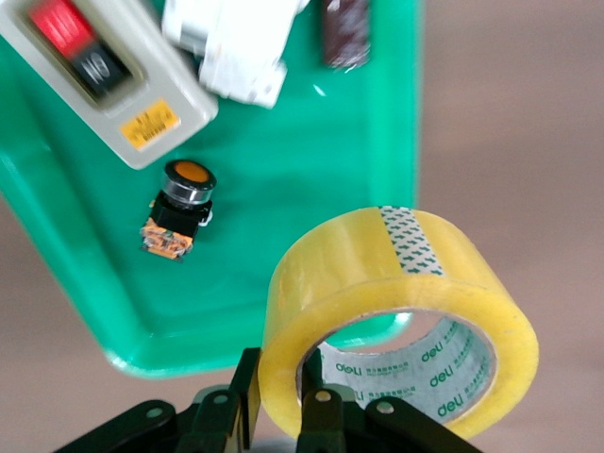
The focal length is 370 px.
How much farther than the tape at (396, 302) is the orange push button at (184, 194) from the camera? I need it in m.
0.113
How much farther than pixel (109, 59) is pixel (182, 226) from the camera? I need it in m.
0.078
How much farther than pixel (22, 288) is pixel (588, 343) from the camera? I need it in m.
0.112
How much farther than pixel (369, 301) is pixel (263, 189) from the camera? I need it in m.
0.150
